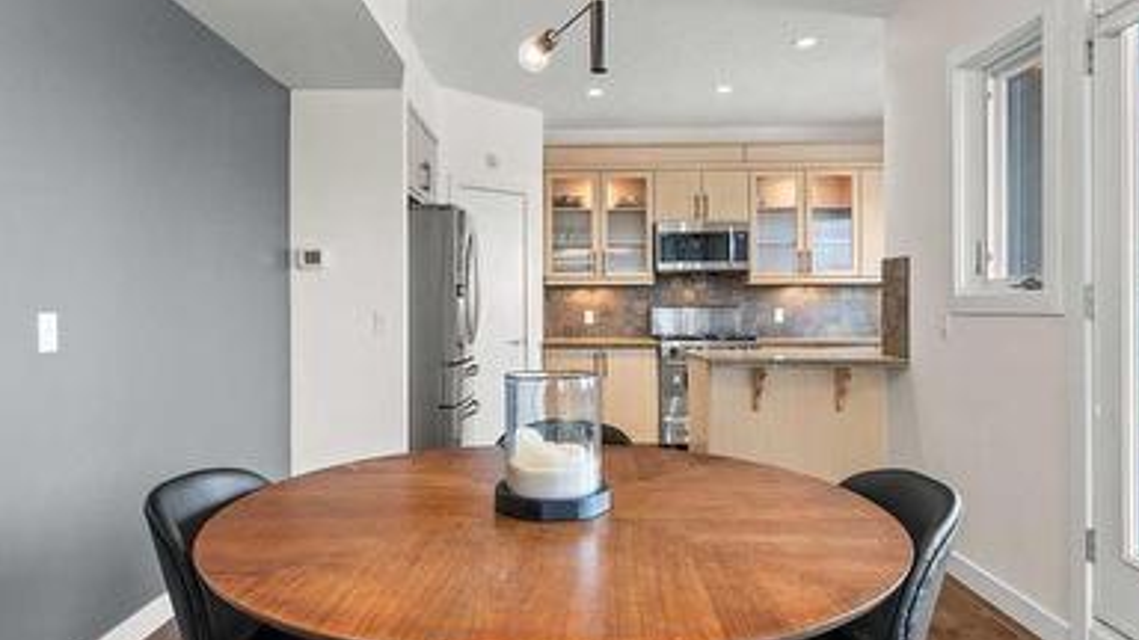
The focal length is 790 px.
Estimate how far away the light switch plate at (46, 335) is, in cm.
207.7
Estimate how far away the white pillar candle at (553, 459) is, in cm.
140.1
